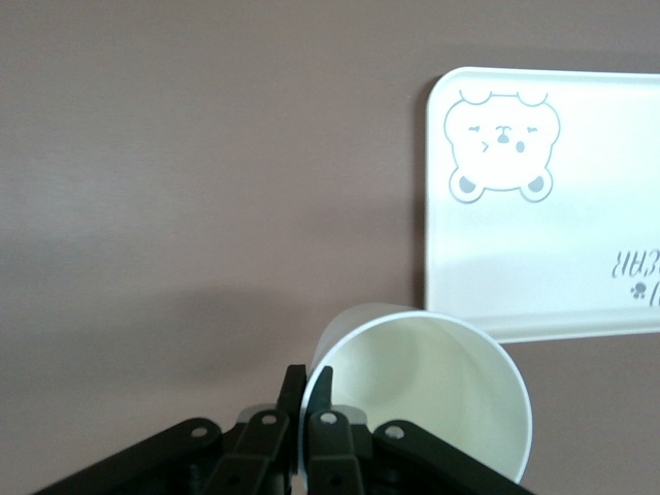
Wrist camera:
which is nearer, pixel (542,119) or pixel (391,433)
pixel (391,433)

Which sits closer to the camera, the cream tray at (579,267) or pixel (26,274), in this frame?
pixel (26,274)

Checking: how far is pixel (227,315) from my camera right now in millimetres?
310 mm

